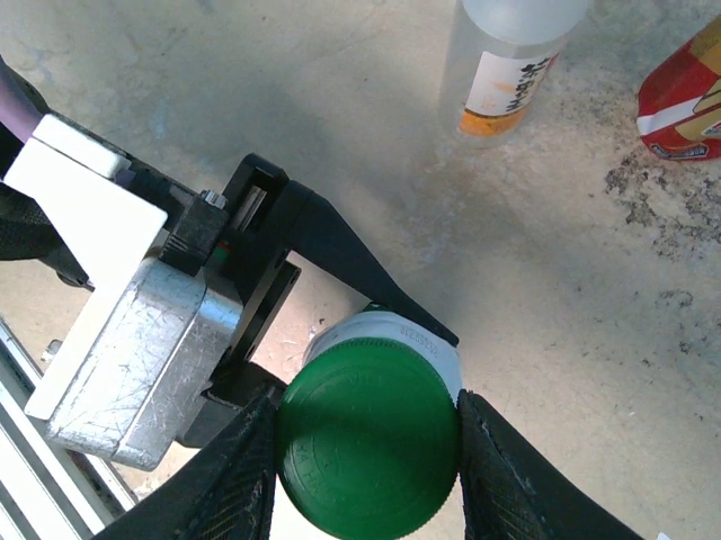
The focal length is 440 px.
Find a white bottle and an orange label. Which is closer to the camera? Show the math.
White bottle: pixel (507, 42), depth ≈ 19.5 cm
Orange label: pixel (474, 124), depth ≈ 27.2 cm
Comparison: 19.5 < 27.2
Closer to the camera: white bottle
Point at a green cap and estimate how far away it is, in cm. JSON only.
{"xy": [368, 439], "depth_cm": 9.1}
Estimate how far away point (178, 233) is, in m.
0.095
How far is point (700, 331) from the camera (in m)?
0.282
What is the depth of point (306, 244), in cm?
15.2
